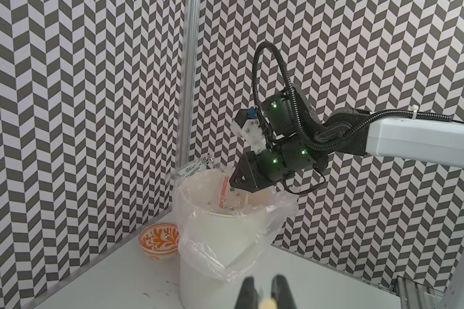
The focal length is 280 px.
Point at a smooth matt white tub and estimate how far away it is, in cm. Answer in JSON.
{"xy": [207, 294], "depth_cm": 52.4}
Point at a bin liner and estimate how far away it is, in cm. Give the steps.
Position in the image: (215, 251)
Endpoints: (172, 199), (269, 244)
Span in pixels = √((269 - 172)² + (244 - 199)²) = 107 px
Physical span ≈ 19.0 cm
Distance from the camera = focal length × physical span / span in pixels = 280 × 19.0 / 107 = 49.7 cm
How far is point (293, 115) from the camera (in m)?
0.444
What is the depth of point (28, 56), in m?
0.460
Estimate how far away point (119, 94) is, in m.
0.644
